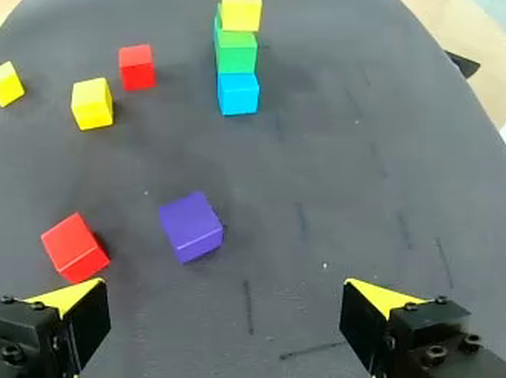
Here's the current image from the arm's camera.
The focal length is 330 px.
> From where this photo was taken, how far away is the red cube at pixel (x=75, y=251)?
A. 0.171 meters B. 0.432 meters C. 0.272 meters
A
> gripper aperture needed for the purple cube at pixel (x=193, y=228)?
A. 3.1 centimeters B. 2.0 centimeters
A
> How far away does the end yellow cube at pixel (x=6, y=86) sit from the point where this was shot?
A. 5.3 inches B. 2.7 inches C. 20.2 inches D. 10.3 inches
D
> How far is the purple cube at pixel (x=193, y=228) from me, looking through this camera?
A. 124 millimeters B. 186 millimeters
B
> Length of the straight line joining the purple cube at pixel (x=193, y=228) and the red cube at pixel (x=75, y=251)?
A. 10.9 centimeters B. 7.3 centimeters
B
